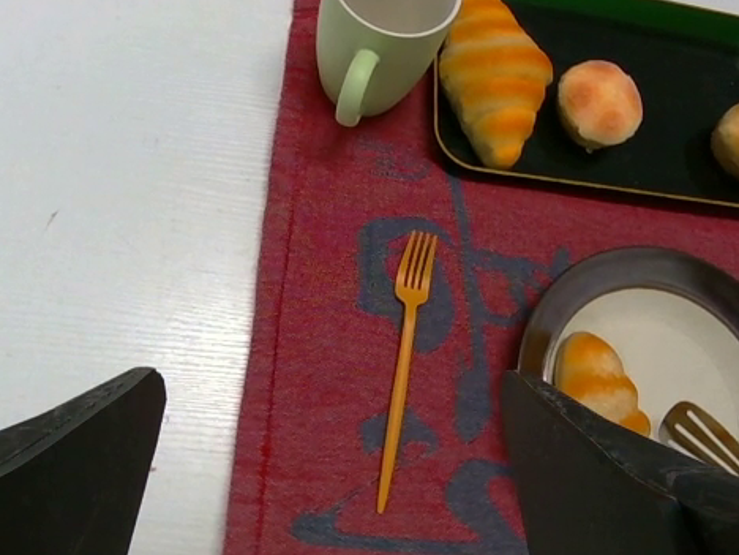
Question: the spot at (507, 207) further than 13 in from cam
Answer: Yes

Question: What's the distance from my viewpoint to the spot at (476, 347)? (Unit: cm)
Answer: Roughly 40.8 cm

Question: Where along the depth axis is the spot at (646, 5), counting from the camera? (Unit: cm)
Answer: Roughly 52.9 cm

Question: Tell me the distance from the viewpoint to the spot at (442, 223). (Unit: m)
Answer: Roughly 0.432 m

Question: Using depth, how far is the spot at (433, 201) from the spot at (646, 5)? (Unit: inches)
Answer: Roughly 10.6 in

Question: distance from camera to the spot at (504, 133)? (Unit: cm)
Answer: Roughly 44.0 cm

